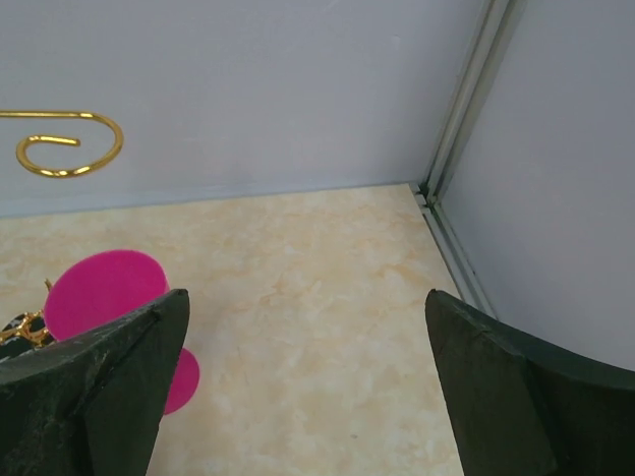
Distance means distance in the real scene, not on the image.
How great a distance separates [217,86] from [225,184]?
0.153m

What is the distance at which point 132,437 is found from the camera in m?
0.104

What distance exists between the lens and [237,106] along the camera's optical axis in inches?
19.87

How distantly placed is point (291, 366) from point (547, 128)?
371mm

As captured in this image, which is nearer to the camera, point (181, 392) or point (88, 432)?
point (88, 432)

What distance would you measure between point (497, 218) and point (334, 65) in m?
0.284

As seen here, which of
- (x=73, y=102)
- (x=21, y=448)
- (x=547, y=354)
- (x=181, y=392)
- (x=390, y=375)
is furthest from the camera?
(x=73, y=102)

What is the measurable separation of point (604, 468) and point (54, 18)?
52.3 cm

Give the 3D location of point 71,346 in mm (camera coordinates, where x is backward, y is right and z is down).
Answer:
(-90, -57, 25)

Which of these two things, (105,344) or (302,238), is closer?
(105,344)

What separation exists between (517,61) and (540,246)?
0.695ft

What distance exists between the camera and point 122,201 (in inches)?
22.35

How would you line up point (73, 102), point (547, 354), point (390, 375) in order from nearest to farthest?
point (547, 354) < point (390, 375) < point (73, 102)

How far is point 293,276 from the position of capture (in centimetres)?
50.3

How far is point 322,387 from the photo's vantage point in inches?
16.38

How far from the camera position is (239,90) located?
19.24 inches

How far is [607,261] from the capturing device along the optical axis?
362mm

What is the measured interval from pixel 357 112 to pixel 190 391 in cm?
40.1

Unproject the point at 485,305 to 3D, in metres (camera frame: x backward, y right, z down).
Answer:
(-0.528, 0.224, 0.090)

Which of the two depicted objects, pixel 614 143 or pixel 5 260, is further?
pixel 5 260

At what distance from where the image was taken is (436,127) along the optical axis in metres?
0.587

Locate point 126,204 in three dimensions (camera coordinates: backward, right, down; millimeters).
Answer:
(-565, -272, -47)

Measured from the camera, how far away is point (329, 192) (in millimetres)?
604
